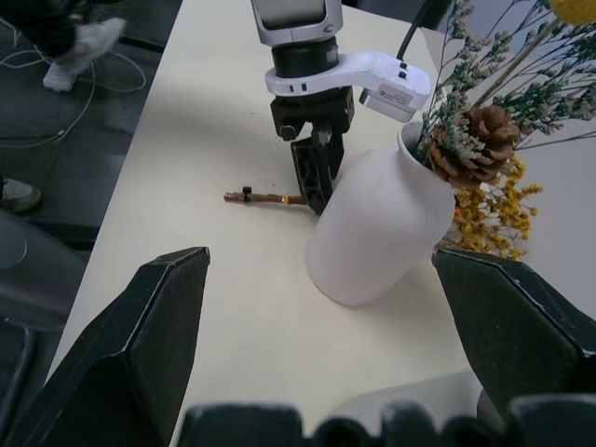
the camera and the spot at column 145, row 348 more than 14 centimeters apart?
No
Who is nearer to the camera, the spot at column 325, row 103 or the spot at column 483, row 153?
spot at column 483, row 153
Guess how far the spot at column 366, row 355 is from the lens. Give it in cm.
27.6
